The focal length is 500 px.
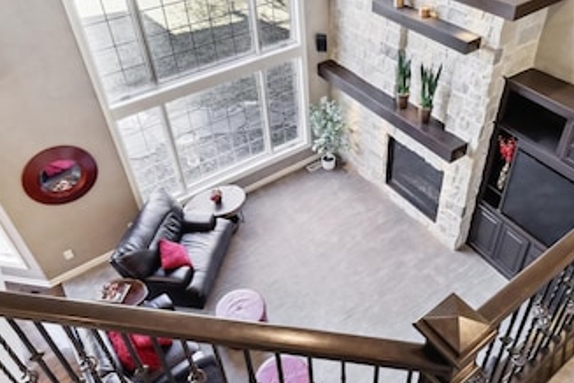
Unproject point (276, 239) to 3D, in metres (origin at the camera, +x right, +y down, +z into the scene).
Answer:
(-0.10, 0.56, 6.17)

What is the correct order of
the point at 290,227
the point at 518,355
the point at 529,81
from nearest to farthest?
the point at 518,355 < the point at 529,81 < the point at 290,227

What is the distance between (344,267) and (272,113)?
7.23 feet

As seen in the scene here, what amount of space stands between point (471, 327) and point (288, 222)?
5.08 meters

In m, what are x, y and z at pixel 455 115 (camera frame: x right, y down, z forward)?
(1.69, -0.77, 4.81)

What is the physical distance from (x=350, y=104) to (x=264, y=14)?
1.58 metres

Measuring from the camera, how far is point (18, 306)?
165 cm

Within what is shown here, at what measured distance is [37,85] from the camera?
473 centimetres

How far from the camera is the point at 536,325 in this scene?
6.69ft

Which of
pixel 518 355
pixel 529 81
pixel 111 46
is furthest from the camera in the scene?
pixel 111 46

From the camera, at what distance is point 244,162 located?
6.71 m

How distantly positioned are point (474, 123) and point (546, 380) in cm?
287

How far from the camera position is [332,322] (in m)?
5.31

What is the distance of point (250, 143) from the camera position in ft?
21.7

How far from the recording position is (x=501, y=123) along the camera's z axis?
181 inches

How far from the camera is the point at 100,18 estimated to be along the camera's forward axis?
481 centimetres

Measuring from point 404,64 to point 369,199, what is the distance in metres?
1.99

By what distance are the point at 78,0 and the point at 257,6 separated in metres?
1.86

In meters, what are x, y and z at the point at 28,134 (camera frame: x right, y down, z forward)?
(-2.43, -0.57, 4.94)

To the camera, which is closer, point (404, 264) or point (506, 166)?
point (506, 166)

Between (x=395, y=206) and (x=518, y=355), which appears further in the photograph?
(x=395, y=206)

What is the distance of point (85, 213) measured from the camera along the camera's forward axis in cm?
576
